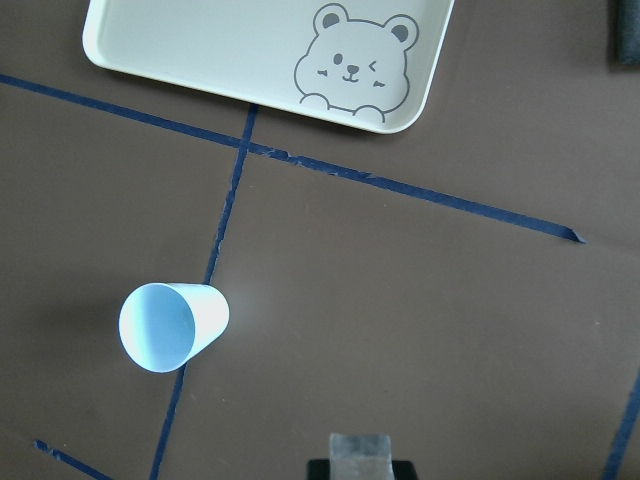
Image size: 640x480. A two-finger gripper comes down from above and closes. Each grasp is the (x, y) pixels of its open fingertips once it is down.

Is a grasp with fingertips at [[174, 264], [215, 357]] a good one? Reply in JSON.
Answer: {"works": true}

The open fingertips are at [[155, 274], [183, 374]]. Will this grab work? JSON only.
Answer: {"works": true}

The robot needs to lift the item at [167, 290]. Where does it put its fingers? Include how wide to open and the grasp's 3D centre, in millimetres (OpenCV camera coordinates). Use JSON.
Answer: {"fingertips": [[158, 269], [186, 377]], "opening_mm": 90, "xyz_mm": [-121, 69, 375]}

